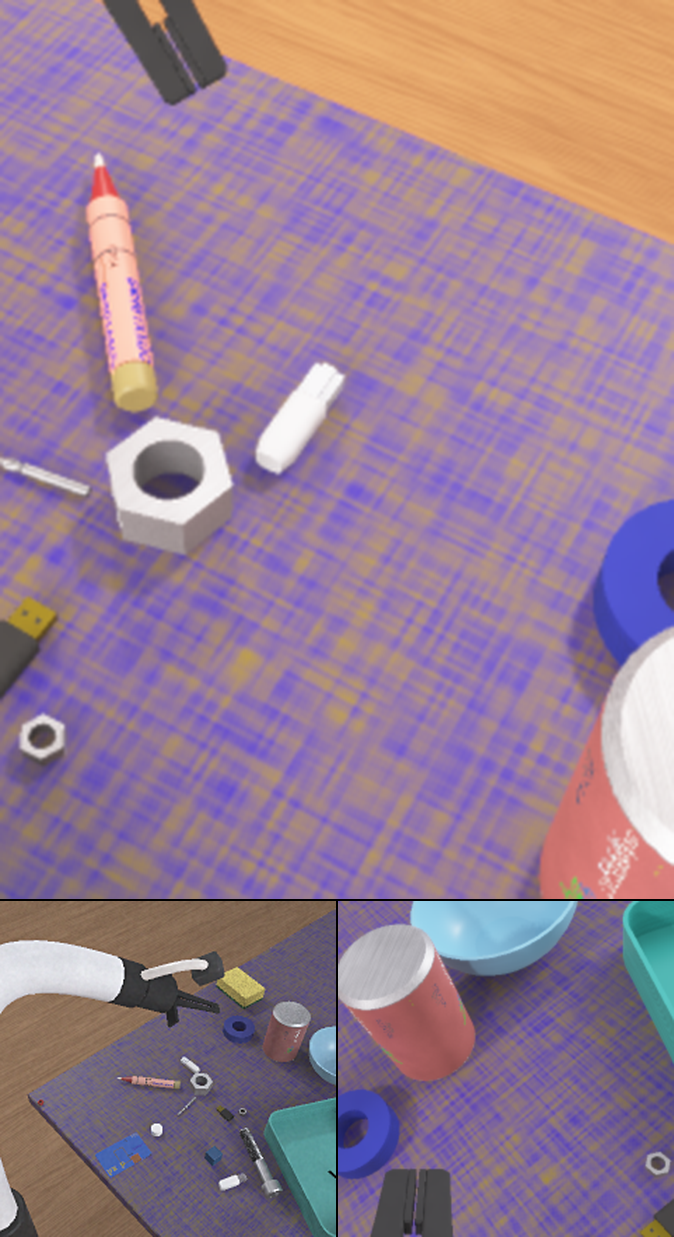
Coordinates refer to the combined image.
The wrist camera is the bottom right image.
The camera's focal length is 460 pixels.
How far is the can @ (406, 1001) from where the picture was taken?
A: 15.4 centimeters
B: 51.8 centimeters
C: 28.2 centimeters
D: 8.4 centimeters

C

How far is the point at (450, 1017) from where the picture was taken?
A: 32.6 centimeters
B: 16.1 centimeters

A

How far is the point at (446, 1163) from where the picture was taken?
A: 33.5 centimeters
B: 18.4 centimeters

A

